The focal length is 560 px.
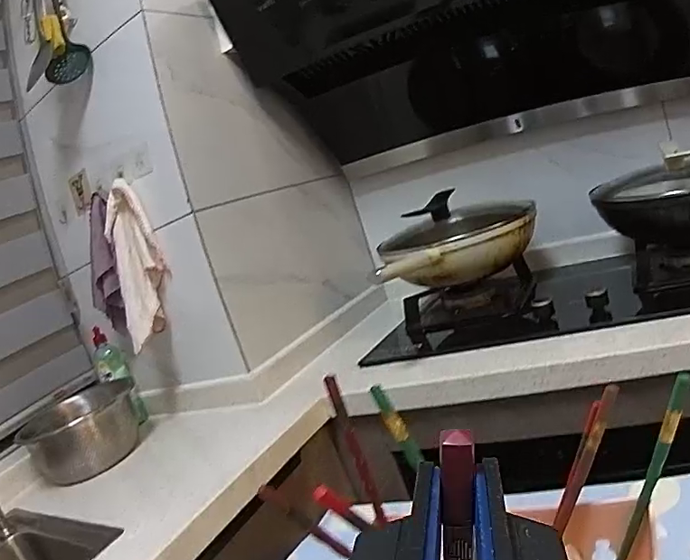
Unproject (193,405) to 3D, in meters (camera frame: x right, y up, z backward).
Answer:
(-0.308, -0.239, -1.075)

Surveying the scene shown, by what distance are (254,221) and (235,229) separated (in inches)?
2.63

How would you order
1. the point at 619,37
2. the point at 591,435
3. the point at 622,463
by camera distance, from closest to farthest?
1. the point at 591,435
2. the point at 622,463
3. the point at 619,37

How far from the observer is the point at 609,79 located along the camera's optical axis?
40.05 inches

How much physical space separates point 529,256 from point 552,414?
1.937 ft

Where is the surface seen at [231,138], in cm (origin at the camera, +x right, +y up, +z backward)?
(-23.1, 27.9, -107.4)

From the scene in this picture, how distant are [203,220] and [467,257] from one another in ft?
1.549

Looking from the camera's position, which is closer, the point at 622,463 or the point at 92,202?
the point at 622,463

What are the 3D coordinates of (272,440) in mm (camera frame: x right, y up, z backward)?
(-112, -232, -802)

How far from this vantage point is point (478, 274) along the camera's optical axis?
1.001 metres

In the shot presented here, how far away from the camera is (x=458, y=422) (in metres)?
0.821

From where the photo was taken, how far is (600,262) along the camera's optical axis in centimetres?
111.8

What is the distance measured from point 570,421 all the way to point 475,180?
71.3 centimetres

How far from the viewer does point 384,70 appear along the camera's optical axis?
1.156 metres

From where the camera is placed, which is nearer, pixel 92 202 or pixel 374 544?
pixel 374 544

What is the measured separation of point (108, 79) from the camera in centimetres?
97.7

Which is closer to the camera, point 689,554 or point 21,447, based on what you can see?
point 689,554

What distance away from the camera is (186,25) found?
100.4 cm

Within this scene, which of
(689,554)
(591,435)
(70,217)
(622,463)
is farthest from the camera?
(70,217)

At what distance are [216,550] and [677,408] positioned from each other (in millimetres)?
596

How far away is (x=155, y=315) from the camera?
1.016 m

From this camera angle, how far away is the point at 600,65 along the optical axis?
100.4 centimetres

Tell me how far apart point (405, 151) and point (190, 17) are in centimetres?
58.9
